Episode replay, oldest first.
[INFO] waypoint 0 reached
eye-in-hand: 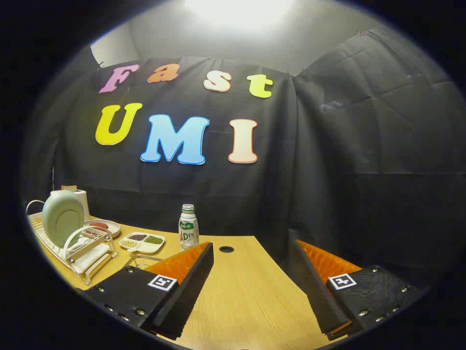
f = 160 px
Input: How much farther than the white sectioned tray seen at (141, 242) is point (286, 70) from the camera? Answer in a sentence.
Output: Along the optical axis, point (286, 70) is offset behind the white sectioned tray seen at (141, 242) by 23.8 inches.
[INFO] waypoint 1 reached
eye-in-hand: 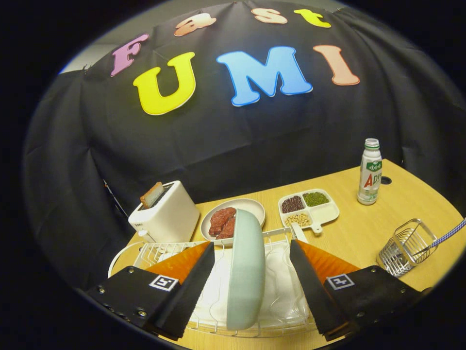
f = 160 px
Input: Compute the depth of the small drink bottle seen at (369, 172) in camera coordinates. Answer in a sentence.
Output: The estimated depth of the small drink bottle seen at (369, 172) from the camera is 10.8 inches.
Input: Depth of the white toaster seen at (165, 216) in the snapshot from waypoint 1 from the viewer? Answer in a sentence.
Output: The white toaster seen at (165, 216) in the snapshot from waypoint 1 lies at roughly 14.3 inches from the camera.
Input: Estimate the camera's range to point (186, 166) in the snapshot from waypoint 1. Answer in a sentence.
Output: In camera coordinates, point (186, 166) in the snapshot from waypoint 1 has a depth of 26.7 inches.
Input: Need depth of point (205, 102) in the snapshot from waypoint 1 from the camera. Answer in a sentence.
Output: From the lens, point (205, 102) in the snapshot from waypoint 1 is about 23.0 inches away.
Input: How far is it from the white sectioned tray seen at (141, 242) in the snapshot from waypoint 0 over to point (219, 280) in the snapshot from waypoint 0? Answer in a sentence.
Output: The distance separating the white sectioned tray seen at (141, 242) in the snapshot from waypoint 0 and point (219, 280) in the snapshot from waypoint 0 is roughly 12.7 inches.
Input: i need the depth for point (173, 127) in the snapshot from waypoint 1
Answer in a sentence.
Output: From where the picture was taken, point (173, 127) in the snapshot from waypoint 1 is about 24.5 inches away.
